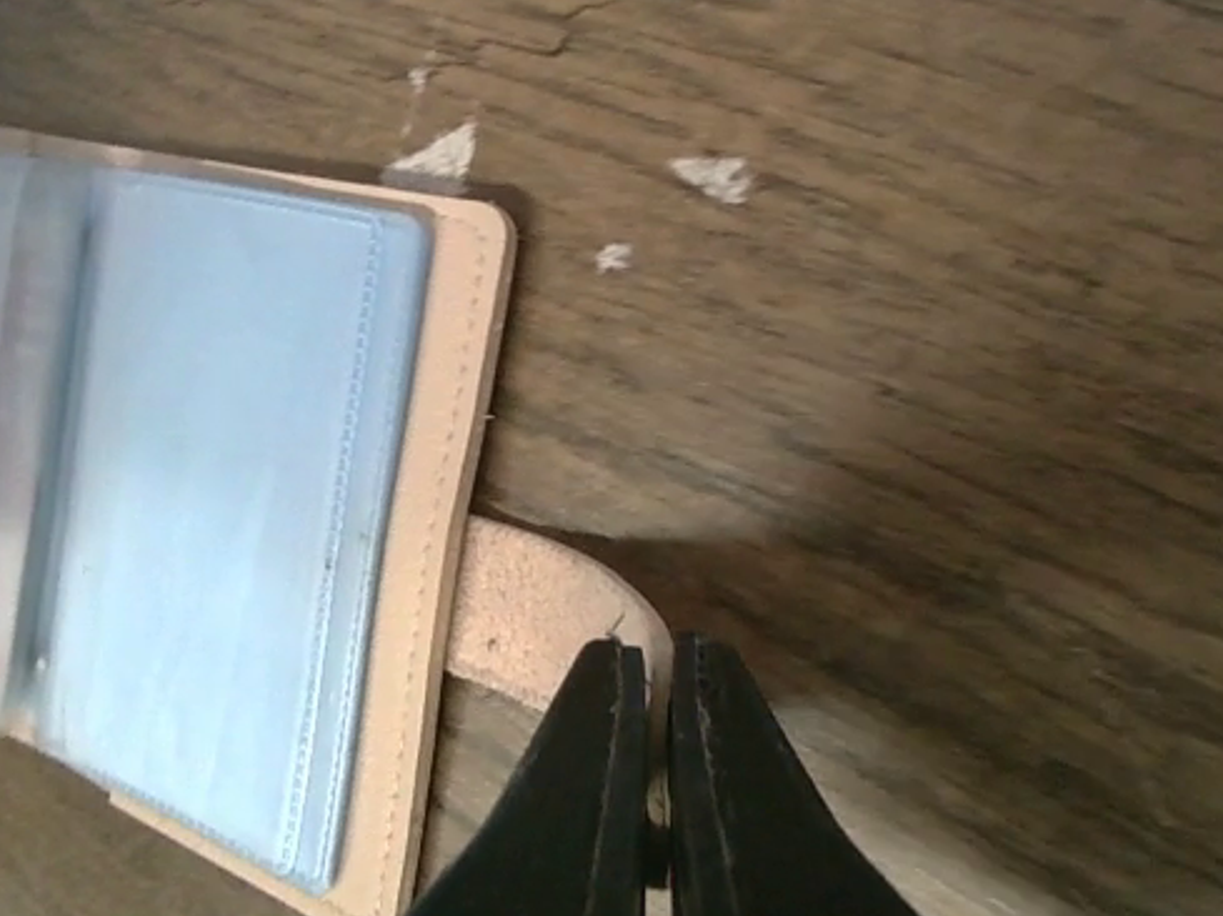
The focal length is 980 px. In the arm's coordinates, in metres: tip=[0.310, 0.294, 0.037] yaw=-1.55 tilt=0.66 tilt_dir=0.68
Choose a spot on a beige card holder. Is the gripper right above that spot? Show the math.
Beige card holder: at (498, 611)
Going straight down, the gripper lands at: (737, 650)
Error right in the image: about -0.033 m
Error up in the image: about 0.002 m
Image right, in the arm's axes = (cos(yaw), sin(yaw)) = (cos(-1.55), sin(-1.55)) = (0.021, -1.000)
Image up, in the arm's axes = (-sin(yaw), cos(yaw)) = (1.000, 0.021)
Move = error right * image right + error up * image up = -0.033 * (0.021, -1.000) + 0.002 * (1.000, 0.021) = (0.001, 0.033) m
Goal = tip + move = (0.310, 0.294) + (0.001, 0.033) = (0.311, 0.327) m
Distance to move = sqrt(0.001^2 + 0.033^2) = 0.033 m
Lined up (within 0.02 m)? 0.033 >= 0.02, so no
